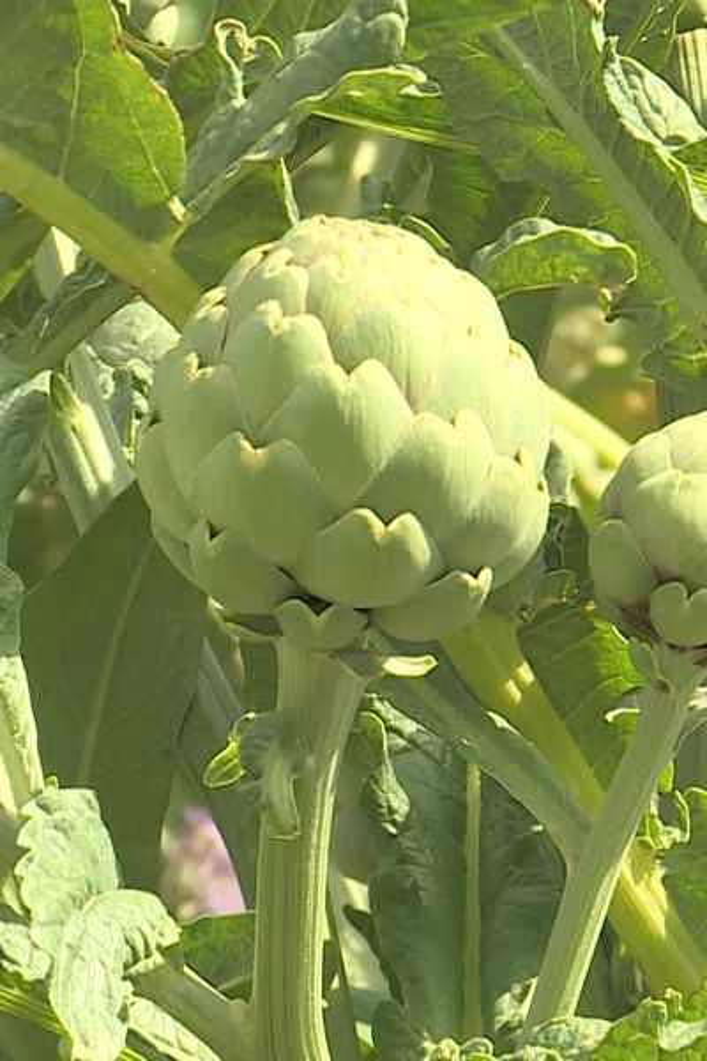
Subtracting the depth of the surface at x=75, y=908 from that of the green leaf seen at x=115, y=674 gives 21.1 cm.
In camera coordinates, the artichoke seen at x=345, y=441 has a depth of 78.0 cm.
The camera's distance to the artichoke stem seen at x=610, y=840 comes out to 87.1 cm.
Of the surface at x=458, y=570 and the surface at x=690, y=87, the shallower in depth is the surface at x=458, y=570.
The camera sees the surface at x=700, y=545 at a depth of 83.2 cm.
Measured point to point, the green leaf seen at x=115, y=674 and the artichoke stem seen at x=610, y=840 are 22.9 cm apart.
